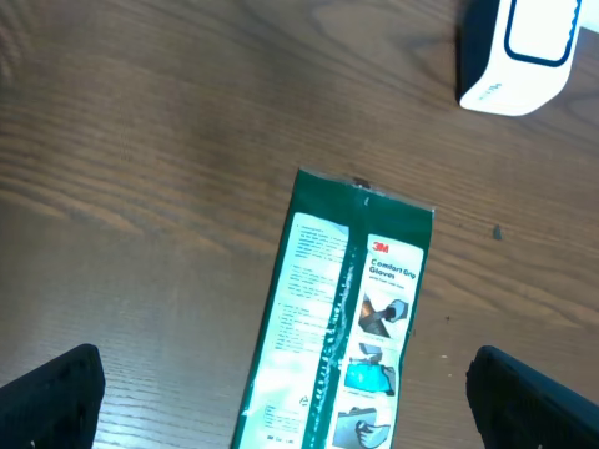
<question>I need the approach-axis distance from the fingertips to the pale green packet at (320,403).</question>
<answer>16.7 cm.</answer>
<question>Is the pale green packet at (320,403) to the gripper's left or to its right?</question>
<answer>Right.</answer>
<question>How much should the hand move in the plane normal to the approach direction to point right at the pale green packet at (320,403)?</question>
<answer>3.2 cm right, 21.0 cm down.</answer>
